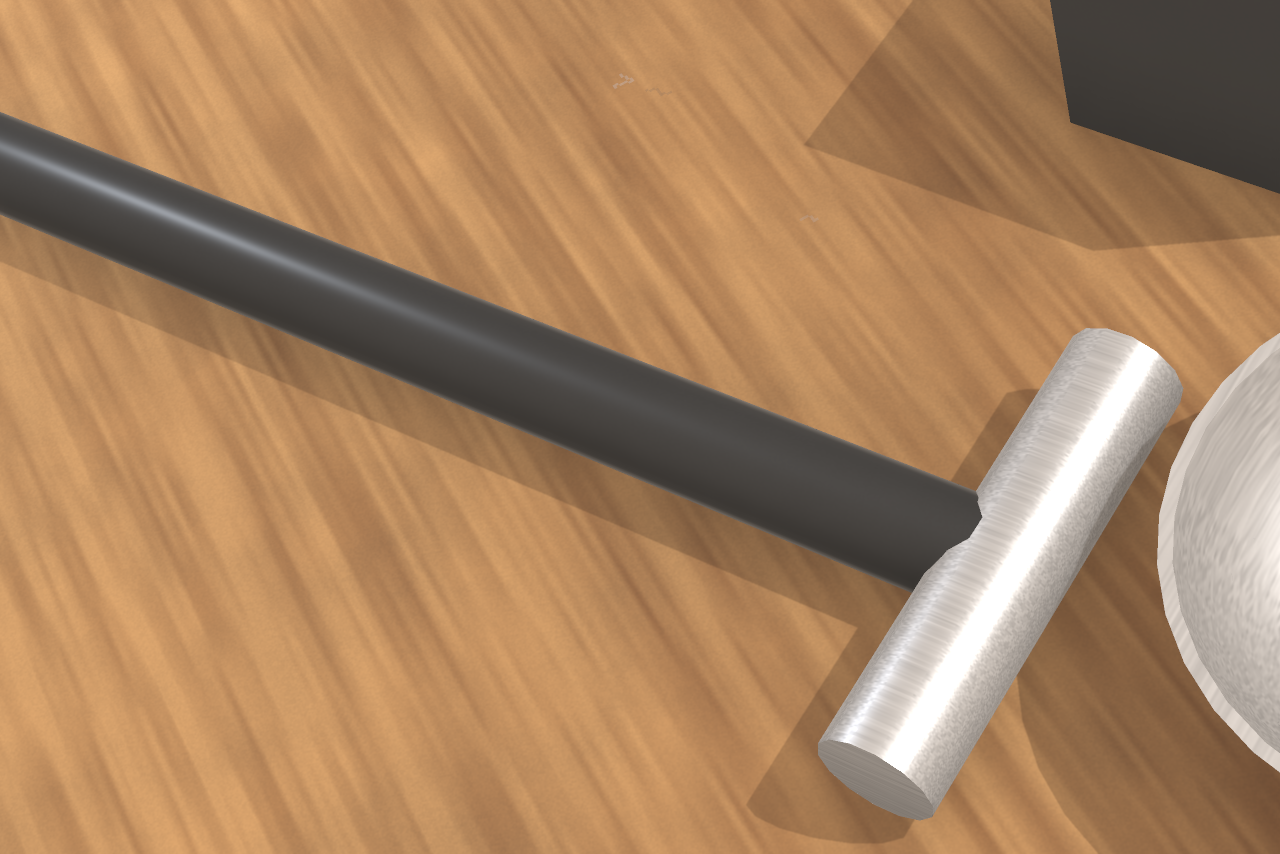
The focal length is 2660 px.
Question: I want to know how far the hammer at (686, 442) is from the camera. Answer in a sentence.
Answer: Its depth is about 0.580 m.

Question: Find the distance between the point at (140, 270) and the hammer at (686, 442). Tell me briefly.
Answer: Roughly 0.167 m.

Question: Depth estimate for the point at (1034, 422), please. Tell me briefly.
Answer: About 0.560 m from the camera.

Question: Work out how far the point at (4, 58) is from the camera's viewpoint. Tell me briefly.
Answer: Somewhere near 0.741 m.

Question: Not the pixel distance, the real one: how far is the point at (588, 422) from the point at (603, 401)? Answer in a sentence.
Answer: I get 0.006 m.

